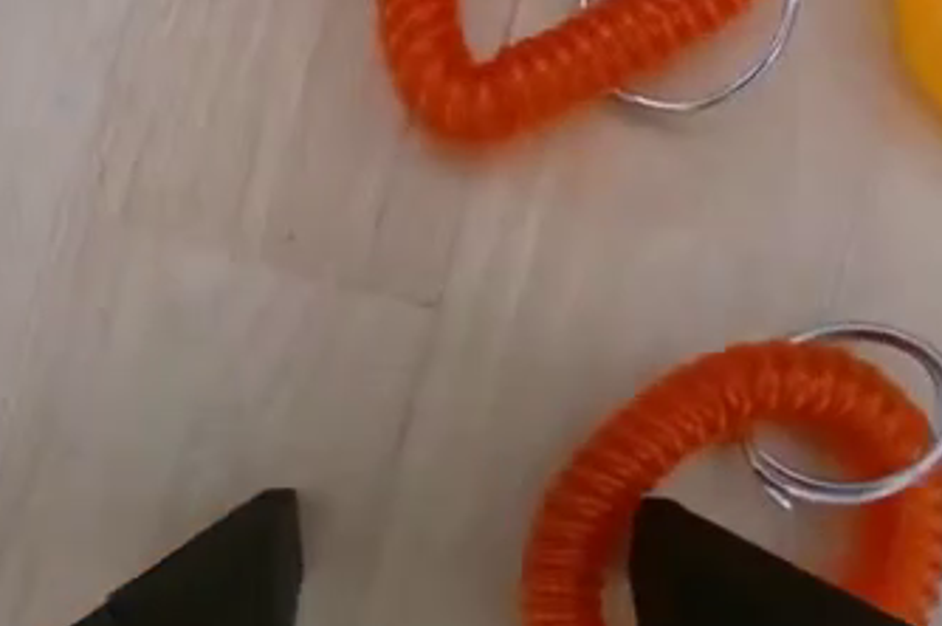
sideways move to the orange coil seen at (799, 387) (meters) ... right by 0.035
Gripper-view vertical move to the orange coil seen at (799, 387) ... up
